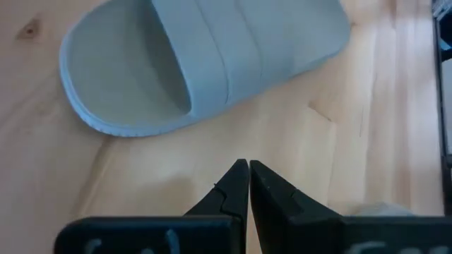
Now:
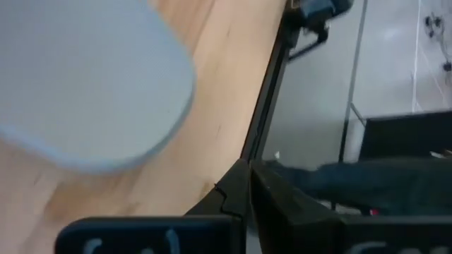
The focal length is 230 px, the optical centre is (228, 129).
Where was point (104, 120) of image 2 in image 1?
out of view
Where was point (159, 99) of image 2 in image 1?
out of view
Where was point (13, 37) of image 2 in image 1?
out of view
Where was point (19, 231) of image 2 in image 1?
out of view
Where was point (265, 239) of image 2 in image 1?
on the gripper
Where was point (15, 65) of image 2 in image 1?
out of view
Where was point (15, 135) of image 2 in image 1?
out of view
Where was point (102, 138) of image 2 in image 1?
out of view
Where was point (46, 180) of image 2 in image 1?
out of view
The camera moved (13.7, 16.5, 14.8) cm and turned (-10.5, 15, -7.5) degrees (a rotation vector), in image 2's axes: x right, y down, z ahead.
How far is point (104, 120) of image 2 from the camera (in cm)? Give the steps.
Same point in image 1: out of view, so can't triangulate
Depth ≈ 13.4 cm
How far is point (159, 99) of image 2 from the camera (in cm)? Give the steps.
Same point in image 1: out of view, so can't triangulate
Depth ≈ 15.6 cm
